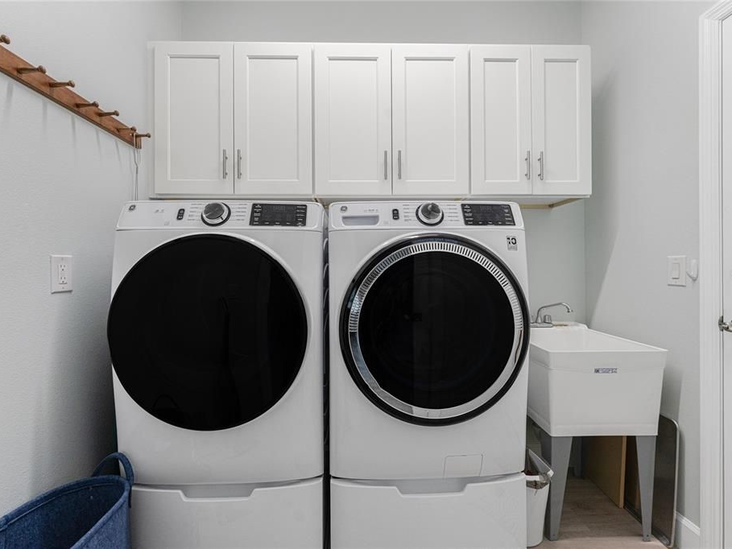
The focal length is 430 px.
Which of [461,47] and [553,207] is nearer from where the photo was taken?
[461,47]

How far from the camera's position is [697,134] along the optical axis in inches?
66.6

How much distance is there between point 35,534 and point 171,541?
1.16ft

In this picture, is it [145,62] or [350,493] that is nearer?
[350,493]

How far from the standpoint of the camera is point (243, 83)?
207 cm

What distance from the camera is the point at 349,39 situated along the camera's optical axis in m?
2.53

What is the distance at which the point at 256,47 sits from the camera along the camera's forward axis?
2.07 metres

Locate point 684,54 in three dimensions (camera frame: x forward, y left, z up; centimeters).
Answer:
(176, -129, 89)

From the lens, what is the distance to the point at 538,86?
2.12m

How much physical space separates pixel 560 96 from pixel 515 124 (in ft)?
0.88

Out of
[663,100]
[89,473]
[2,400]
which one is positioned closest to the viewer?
[2,400]

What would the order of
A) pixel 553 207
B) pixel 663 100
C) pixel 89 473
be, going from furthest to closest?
pixel 553 207, pixel 663 100, pixel 89 473

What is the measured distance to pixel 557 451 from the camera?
5.85 ft

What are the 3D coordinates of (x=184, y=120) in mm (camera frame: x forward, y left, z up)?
(2068, 873, 740)

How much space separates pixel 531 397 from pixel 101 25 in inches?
92.4

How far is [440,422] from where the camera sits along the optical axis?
133cm

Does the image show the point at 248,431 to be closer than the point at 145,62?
Yes

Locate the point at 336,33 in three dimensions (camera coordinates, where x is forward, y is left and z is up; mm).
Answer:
(2517, 174, 1406)

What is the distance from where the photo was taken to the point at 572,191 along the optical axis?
215 cm

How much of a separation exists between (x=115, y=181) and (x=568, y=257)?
239 cm

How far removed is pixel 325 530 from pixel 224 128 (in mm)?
1766

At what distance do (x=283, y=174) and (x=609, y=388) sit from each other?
5.62 ft

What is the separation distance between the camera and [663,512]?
1811 millimetres
